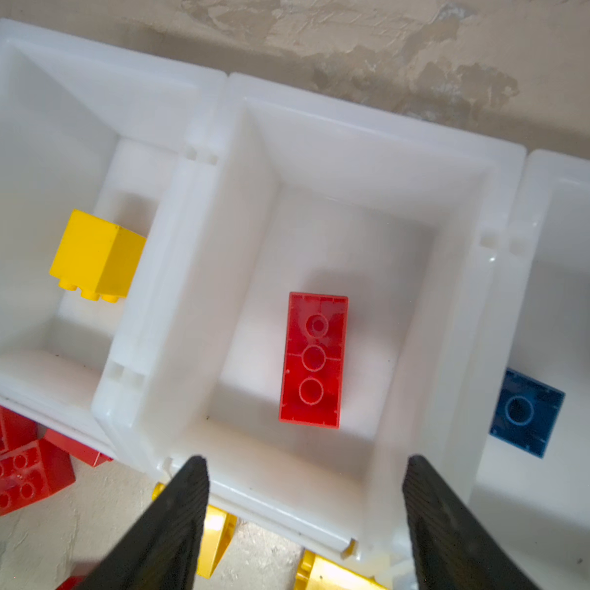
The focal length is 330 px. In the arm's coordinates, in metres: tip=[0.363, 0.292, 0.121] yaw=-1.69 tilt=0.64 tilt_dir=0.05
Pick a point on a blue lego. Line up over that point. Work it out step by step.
Blue lego: pixel (530, 402)
Spot straight below the gripper: (326, 425)
Gap right in the image: about 0.099 m
Gap up in the image: about 0.013 m
Image right, in the arm's axes = (cos(yaw), sin(yaw)) = (cos(-1.69), sin(-1.69)) = (-0.119, -0.993)
Image up, in the arm's axes = (-sin(yaw), cos(yaw)) = (0.993, -0.119)
Move = gap right * image right + gap up * image up = 0.099 * (-0.119, -0.993) + 0.013 * (0.993, -0.119) = (0.001, -0.100) m
Target = tip + move = (0.363, 0.292) + (0.001, -0.100) = (0.364, 0.192) m
Distance to move = sqrt(0.001^2 + (-0.100)^2) = 0.100 m
Lined up already (within 0.02 m)? 0.100 >= 0.02, so no
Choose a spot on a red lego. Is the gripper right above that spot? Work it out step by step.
Red lego: pixel (310, 398)
Spot straight below the gripper: (326, 425)
Gap right in the image: about -0.008 m
Gap up in the image: about 0.012 m
Image right, in the arm's axes = (cos(yaw), sin(yaw)) = (cos(-1.69), sin(-1.69)) = (-0.119, -0.993)
Image up, in the arm's axes = (-sin(yaw), cos(yaw)) = (0.993, -0.119)
Move = gap right * image right + gap up * image up = -0.008 * (-0.119, -0.993) + 0.012 * (0.993, -0.119) = (0.013, 0.007) m
Target = tip + move = (0.363, 0.292) + (0.013, 0.007) = (0.376, 0.299) m
Distance to move = sqrt(0.013^2 + 0.007^2) = 0.015 m
Lined up (within 0.02 m)? 0.015 < 0.02, so yes
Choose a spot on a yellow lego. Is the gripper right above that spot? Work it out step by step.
Yellow lego: pixel (101, 250)
Spot straight below the gripper: (326, 425)
Gap right in the image: about -0.129 m
Gap up in the image: about 0.086 m
Image right, in the arm's axes = (cos(yaw), sin(yaw)) = (cos(-1.69), sin(-1.69)) = (-0.119, -0.993)
Image up, in the arm's axes = (-sin(yaw), cos(yaw)) = (0.993, -0.119)
Move = gap right * image right + gap up * image up = -0.129 * (-0.119, -0.993) + 0.086 * (0.993, -0.119) = (0.101, 0.118) m
Target = tip + move = (0.363, 0.292) + (0.101, 0.118) = (0.464, 0.410) m
Distance to move = sqrt(0.101^2 + 0.118^2) = 0.155 m
Lined up (within 0.02 m)? 0.155 >= 0.02, so no
